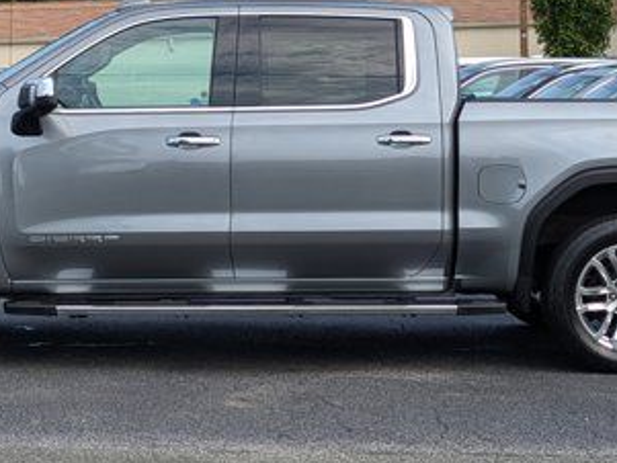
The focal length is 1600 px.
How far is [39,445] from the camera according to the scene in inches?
271

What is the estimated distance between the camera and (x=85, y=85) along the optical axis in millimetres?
8498

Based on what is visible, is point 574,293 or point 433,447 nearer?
point 433,447

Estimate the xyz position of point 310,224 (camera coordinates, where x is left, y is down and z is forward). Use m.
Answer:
(-0.01, -0.04, 8.38)

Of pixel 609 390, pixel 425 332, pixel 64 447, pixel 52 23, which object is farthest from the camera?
pixel 52 23

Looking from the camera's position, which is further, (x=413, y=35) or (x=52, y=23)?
(x=52, y=23)

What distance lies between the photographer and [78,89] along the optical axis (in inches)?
335

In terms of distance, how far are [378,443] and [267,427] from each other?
1.94ft

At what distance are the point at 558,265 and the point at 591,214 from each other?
405mm

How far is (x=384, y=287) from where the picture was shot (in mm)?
8538

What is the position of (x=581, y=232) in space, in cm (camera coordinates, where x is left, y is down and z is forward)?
(-147, 1, 866)

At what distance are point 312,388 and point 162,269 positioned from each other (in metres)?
1.02

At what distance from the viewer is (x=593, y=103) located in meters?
8.66

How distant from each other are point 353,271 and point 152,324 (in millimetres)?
2125

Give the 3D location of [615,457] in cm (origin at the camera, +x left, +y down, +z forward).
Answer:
(-130, 96, 678)

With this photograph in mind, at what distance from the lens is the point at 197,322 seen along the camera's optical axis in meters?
10.3

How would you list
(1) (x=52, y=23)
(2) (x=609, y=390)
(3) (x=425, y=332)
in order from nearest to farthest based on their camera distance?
(2) (x=609, y=390) < (3) (x=425, y=332) < (1) (x=52, y=23)

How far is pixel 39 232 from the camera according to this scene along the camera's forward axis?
837 cm

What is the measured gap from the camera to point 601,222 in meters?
8.68

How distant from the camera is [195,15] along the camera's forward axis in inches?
338

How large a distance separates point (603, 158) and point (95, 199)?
8.86 feet

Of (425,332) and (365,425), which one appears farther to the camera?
(425,332)

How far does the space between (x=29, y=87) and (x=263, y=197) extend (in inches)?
52.8
